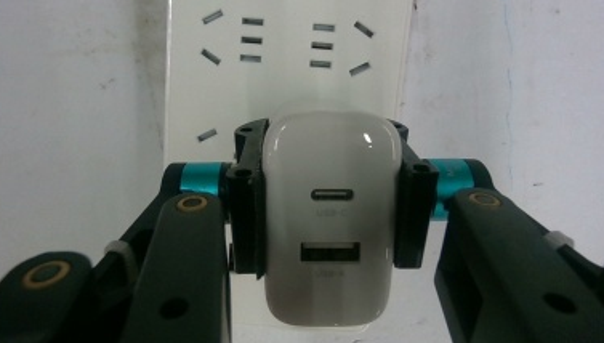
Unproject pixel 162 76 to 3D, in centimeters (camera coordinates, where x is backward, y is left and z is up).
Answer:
(-15.1, 6.2, 4.2)

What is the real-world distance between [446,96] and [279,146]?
0.332ft

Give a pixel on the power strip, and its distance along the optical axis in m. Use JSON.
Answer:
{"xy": [287, 47], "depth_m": 0.122}

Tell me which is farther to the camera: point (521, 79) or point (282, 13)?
point (521, 79)

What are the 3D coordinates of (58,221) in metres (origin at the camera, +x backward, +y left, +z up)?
(-0.161, 0.116, -0.024)

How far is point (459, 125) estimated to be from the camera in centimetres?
15.8

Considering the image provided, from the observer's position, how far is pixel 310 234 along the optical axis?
3.60 inches

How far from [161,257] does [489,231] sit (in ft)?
0.202

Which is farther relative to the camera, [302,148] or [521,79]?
[521,79]

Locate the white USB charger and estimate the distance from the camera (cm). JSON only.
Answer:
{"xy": [330, 215], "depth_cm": 9.0}

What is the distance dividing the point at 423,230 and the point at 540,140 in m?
0.107

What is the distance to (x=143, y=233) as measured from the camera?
3.05 inches

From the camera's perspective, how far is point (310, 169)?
0.288 feet

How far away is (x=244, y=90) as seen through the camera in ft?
0.407

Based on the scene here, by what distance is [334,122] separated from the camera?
3.40 inches

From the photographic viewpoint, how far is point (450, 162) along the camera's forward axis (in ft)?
0.315

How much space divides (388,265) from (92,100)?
0.143 metres

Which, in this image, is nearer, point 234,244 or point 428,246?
point 234,244

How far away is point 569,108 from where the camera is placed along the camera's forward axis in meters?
0.157
